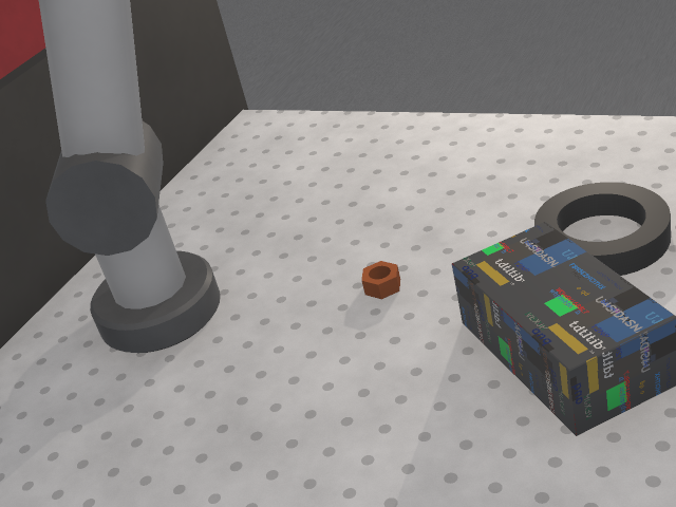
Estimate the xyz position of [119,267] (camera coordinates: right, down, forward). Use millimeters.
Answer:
(-195, 13, 853)

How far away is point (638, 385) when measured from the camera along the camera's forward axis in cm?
69.2

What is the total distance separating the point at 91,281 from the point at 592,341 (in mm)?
547

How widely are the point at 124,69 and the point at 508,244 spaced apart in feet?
1.122

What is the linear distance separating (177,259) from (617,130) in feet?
1.587

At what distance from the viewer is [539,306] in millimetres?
716

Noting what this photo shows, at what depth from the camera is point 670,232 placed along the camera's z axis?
2.770 ft

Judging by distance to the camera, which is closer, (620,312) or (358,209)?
(620,312)

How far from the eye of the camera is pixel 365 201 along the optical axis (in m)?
1.017

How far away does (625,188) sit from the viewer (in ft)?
2.922

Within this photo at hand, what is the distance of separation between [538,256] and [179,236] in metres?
0.431

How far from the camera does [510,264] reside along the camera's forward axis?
76.6 cm

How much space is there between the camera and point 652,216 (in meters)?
0.847

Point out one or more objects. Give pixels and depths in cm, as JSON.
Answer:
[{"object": "box", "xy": [568, 326], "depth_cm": 69.1}, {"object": "nut", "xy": [380, 280], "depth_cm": 86.6}]

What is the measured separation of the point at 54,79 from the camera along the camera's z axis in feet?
2.517

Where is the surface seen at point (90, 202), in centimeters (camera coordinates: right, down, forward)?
(-20.7, -4.3, 79.5)

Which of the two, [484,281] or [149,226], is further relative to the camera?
[149,226]

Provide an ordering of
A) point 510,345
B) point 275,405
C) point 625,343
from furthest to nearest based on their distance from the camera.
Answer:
point 275,405 → point 510,345 → point 625,343
